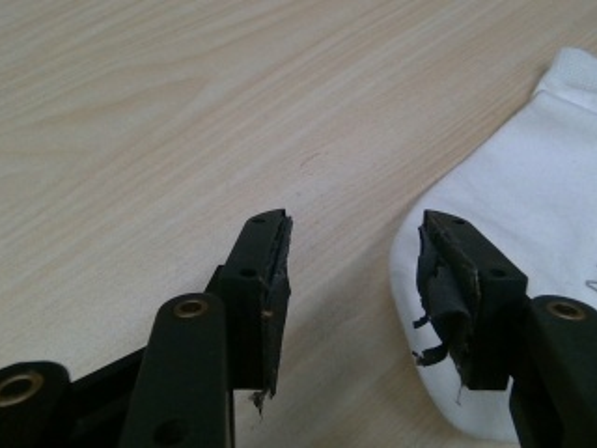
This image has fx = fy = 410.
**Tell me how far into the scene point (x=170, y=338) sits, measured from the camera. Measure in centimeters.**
6.4 cm.

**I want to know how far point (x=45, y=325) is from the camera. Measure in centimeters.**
12.6 cm.

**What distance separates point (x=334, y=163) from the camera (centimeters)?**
15.3 cm.

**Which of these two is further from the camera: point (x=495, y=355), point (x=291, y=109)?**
Point (x=291, y=109).

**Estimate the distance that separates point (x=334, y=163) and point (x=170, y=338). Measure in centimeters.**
10.4 cm.

